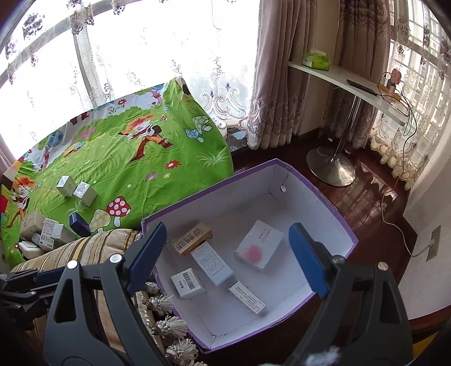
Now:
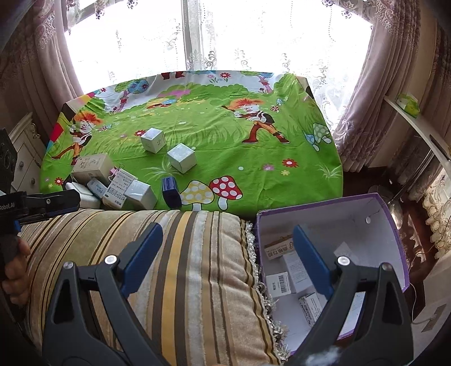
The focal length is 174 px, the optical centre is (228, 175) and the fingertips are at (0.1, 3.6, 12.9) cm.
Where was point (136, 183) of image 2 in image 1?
[56, 225]
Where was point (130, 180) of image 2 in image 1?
[52, 225]
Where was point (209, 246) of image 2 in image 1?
[92, 258]
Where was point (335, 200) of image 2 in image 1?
[220, 183]
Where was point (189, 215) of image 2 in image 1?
[86, 240]
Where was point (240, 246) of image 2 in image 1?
[122, 253]
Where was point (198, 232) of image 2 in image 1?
[87, 249]
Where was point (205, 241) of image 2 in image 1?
[91, 255]
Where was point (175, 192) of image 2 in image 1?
[79, 224]
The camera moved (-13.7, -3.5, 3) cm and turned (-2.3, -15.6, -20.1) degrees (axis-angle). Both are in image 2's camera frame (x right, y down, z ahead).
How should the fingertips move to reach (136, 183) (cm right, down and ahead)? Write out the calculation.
Same point in image 1: (56, 225)
Lens distortion: too large to triangulate
Estimated depth ≈ 26.3 cm
Right of the camera ≈ -15.4 cm
Down from the camera ≈ 1.4 cm
Offset = (right, down, depth) − fingertips = (-15.4, 1.4, 26.3) − (0.1, 3.6, 12.9) = (-15.5, -2.2, 13.4) cm
Between the fingers? no
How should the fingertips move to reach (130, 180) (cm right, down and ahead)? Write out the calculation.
Same point in image 1: (52, 225)
Lens distortion: too large to triangulate
Estimated depth ≈ 27.9 cm
Right of the camera ≈ -17.8 cm
Down from the camera ≈ 1.0 cm
Offset = (right, down, depth) − fingertips = (-17.8, 1.0, 27.9) − (0.1, 3.6, 12.9) = (-17.9, -2.6, 15.0) cm
Between the fingers? no
